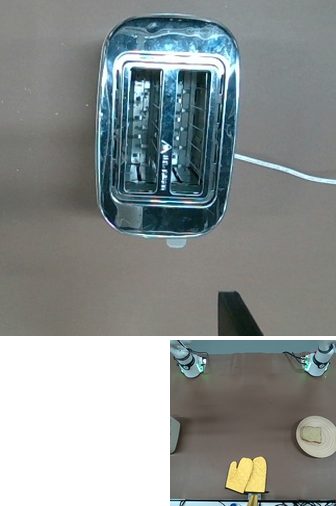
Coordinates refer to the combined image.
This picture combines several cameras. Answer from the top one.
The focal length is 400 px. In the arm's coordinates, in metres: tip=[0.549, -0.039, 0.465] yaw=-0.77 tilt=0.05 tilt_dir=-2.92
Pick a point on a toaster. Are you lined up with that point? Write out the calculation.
Toaster: at (168, 152)
Where the gripper would land: (121, 166)
Offset right in the picture ≈ 0.052 m
Offset up in the picture ≈ 0.014 m
Picture right, in the arm's axes = (cos(yaw), sin(yaw)) = (cos(-0.77), sin(-0.77)) = (0.718, -0.696)
Picture up, in the arm's axes = (-sin(yaw), cos(yaw)) = (0.696, 0.718)
Move = offset right × picture right + offset up × picture up = 0.052 × (0.718, -0.696) + 0.014 × (0.696, 0.718) = (0.047, -0.026) m
Goal = tip + move = (0.549, -0.039) + (0.047, -0.026) = (0.596, -0.065) m
Length of the move = √(0.047² + (-0.026)²) = 0.054 m
Lined up (within 0.02 m)? 0.054 ≥ 0.02, so no
